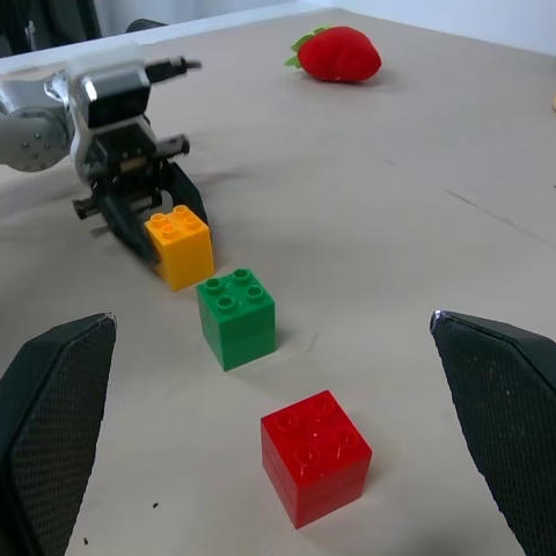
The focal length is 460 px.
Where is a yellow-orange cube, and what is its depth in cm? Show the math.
Position in the image: (181, 236)
Endpoints: (173, 210), (192, 284)
Size in the image = √((192 − 173)² + (284 − 210)²) = 76 px
Physical size ≈ 4.7 cm
Depth = focal length × physical size ÷ size in the image = 460 × 4.7 ÷ 76 = 28.4 cm
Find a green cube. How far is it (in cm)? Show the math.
Position in the image: (238, 307)
Endpoints: (223, 277), (254, 358)
Size in the image = √((254 − 223)² + (358 − 277)²) = 87 px
Physical size ≈ 4.5 cm
Depth = focal length × physical size ÷ size in the image = 460 × 4.5 ÷ 87 = 23.8 cm
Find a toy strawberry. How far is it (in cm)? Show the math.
Position in the image: (335, 52)
Endpoints: (297, 54), (378, 54)
Size in the image = 378 − 297 = 81 px
Physical size ≈ 9.3 cm
Depth = focal length × physical size ÷ size in the image = 460 × 9.3 ÷ 81 = 52.8 cm
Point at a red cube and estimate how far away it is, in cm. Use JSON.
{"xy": [317, 454], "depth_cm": 15.7}
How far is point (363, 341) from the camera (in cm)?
24.5
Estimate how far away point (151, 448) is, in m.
0.205
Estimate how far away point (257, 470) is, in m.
0.194
